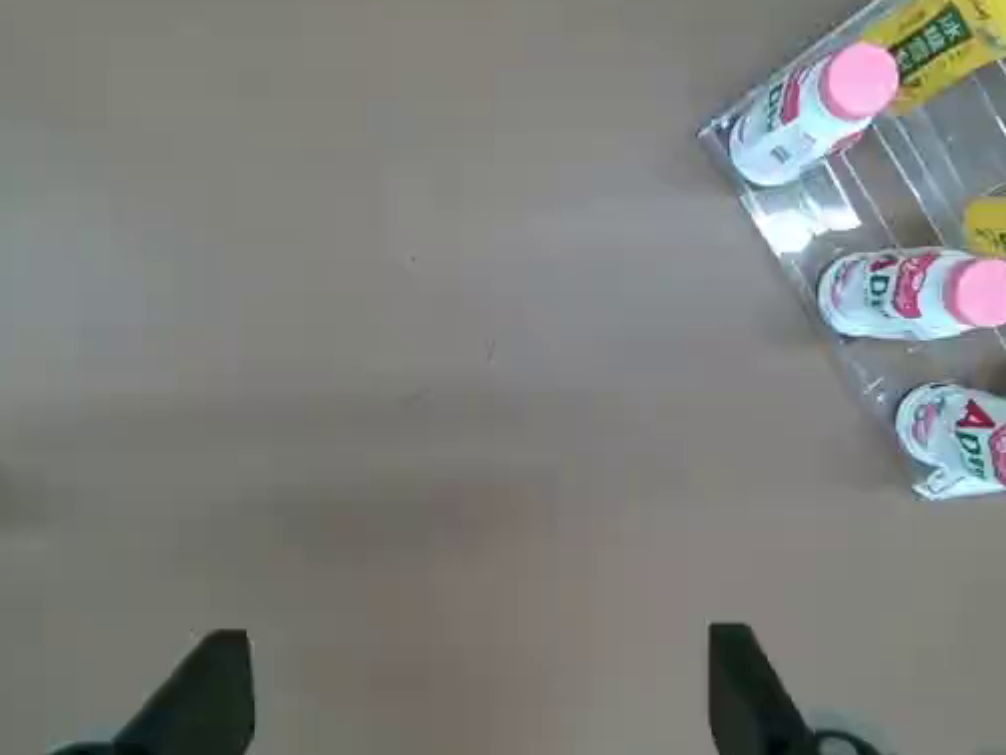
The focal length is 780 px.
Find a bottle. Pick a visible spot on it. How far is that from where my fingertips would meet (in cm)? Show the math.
Where the fingertips would meet: at (486, 631), depth ≈ 15.6 cm
Bottle: at (818, 107), depth ≈ 44.0 cm
Forward = object depth - fingertip depth = 44.0 - 15.6 = 28.4 cm
Right of the fingertips ≈ 17.3 cm
Down from the fingertips ≈ -19.9 cm
Straight-line distance = sqrt(forward^2 + right^2 + down^2) = sqrt(28.4^2 + 17.3^2 + (-19.9)^2) = 38.8 cm
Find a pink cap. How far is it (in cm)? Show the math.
Location: (858, 77)
Opposite edges: (843, 51), (875, 114)
Span in pixels = sqrt((875 - 843)^2 + (114 - 51)^2) = 71 px
True span ≈ 3.8 cm
Depth = focal length * true span / span in pixels = 780 * 3.8 / 71 = 41.7 cm
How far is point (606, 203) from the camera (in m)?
0.62
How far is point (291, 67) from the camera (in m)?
0.62
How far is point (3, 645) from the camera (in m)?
0.67
